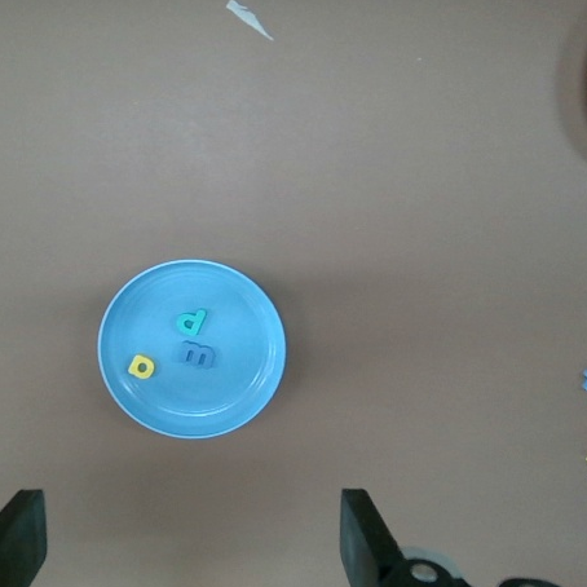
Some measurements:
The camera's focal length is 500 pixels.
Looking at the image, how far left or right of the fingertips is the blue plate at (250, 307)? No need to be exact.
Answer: right: 3 cm
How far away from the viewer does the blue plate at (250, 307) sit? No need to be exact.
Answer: 54 cm
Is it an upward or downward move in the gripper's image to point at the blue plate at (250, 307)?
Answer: up
